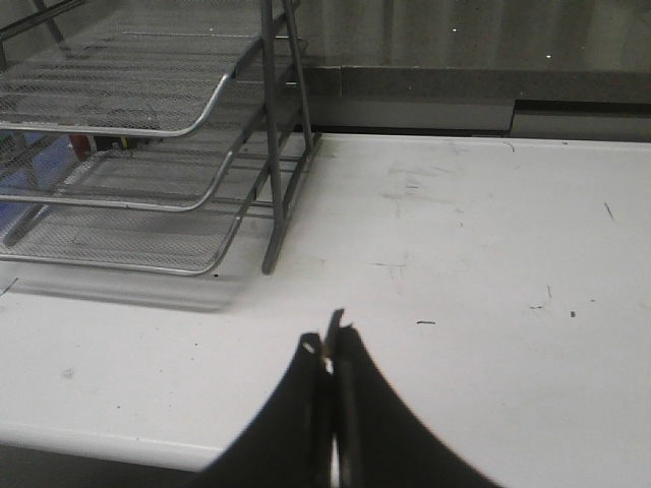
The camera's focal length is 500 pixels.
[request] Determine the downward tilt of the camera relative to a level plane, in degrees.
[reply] 39
